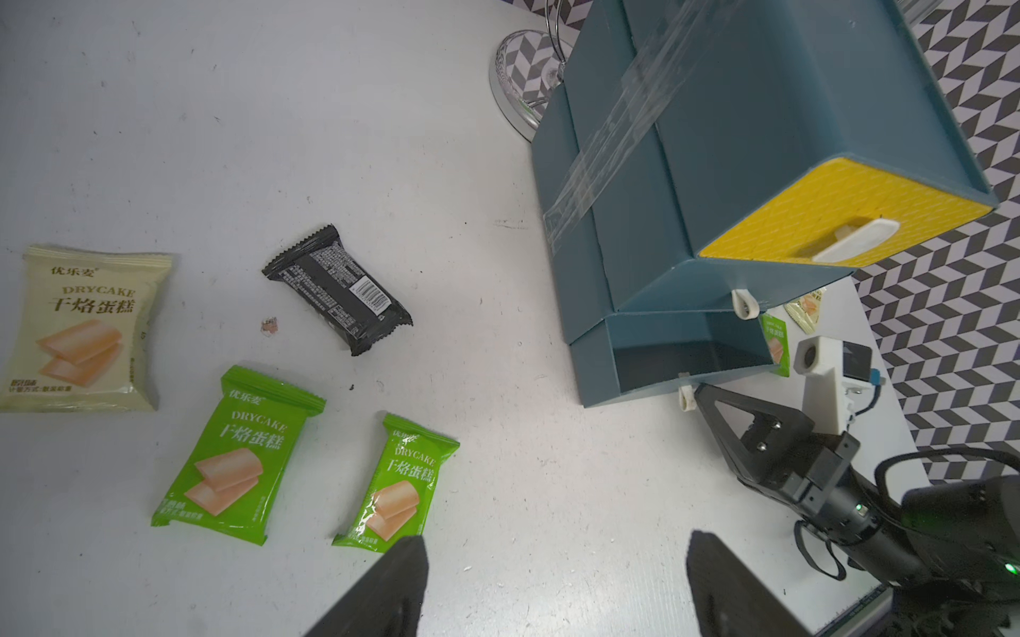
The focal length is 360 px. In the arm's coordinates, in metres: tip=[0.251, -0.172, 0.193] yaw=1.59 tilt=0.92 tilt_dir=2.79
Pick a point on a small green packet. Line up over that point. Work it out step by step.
Small green packet: pixel (396, 484)
Where the gripper would land: (416, 496)
Gap right in the image: about -0.013 m
Gap up in the image: about 0.007 m
Image right, in the arm's axes = (cos(yaw), sin(yaw)) = (cos(1.59), sin(1.59)) = (-0.019, 1.000)
Image up, in the arm's axes = (-sin(yaw), cos(yaw)) = (-1.000, -0.019)
Move = gap right * image right + gap up * image up = -0.013 * (-0.019, 1.000) + 0.007 * (-1.000, -0.019) = (-0.007, -0.013) m
Goal = tip + move = (0.251, -0.172) + (-0.007, -0.013) = (0.244, -0.185) m
Length of the move = sqrt((-0.007)^2 + (-0.013)^2) = 0.015 m
Already lined up (within 0.02 m)? 0.015 < 0.02, so yes
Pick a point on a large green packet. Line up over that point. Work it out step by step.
Large green packet: pixel (237, 457)
Where the gripper would land: (416, 496)
Gap right in the image: about -0.103 m
Gap up in the image: about 0.022 m
Image right, in the arm's axes = (cos(yaw), sin(yaw)) = (cos(1.59), sin(1.59)) = (-0.019, 1.000)
Image up, in the arm's axes = (-sin(yaw), cos(yaw)) = (-1.000, -0.019)
Move = gap right * image right + gap up * image up = -0.103 * (-0.019, 1.000) + 0.022 * (-1.000, -0.019) = (-0.020, -0.103) m
Goal = tip + move = (0.251, -0.172) + (-0.020, -0.103) = (0.231, -0.275) m
Length of the move = sqrt((-0.020)^2 + (-0.103)^2) = 0.105 m
Already lined up (within 0.02 m)? 0.105 >= 0.02, so no
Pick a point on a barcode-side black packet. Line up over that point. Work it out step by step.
Barcode-side black packet: pixel (337, 290)
Where the gripper would land: (416, 496)
Gap right in the image: about -0.068 m
Gap up in the image: about 0.126 m
Image right, in the arm's axes = (cos(yaw), sin(yaw)) = (cos(1.59), sin(1.59)) = (-0.019, 1.000)
Image up, in the arm's axes = (-sin(yaw), cos(yaw)) = (-1.000, -0.019)
Move = gap right * image right + gap up * image up = -0.068 * (-0.019, 1.000) + 0.126 * (-1.000, -0.019) = (-0.125, -0.070) m
Goal = tip + move = (0.251, -0.172) + (-0.125, -0.070) = (0.126, -0.242) m
Length of the move = sqrt((-0.125)^2 + (-0.070)^2) = 0.143 m
Already lined up (within 0.02 m)? 0.143 >= 0.02, so no
